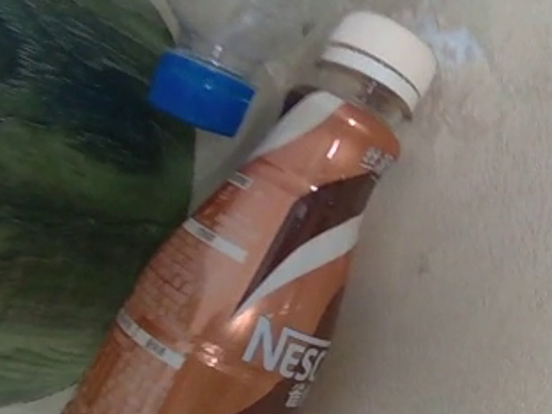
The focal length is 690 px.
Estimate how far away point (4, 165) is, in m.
0.168
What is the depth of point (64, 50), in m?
0.186
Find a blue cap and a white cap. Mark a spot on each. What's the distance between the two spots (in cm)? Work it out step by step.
Blue cap: at (206, 96), depth ≈ 20.2 cm
White cap: at (372, 46), depth ≈ 19.4 cm
Gap in the image plane ≈ 5.0 cm
Depth gap = 20.2 − 19.4 = 0.8 cm
Total distance = √(gap in the image plane² + depth gap²) = √(5.0² + 0.8²) = 5.1 cm
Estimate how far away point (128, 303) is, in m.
0.189
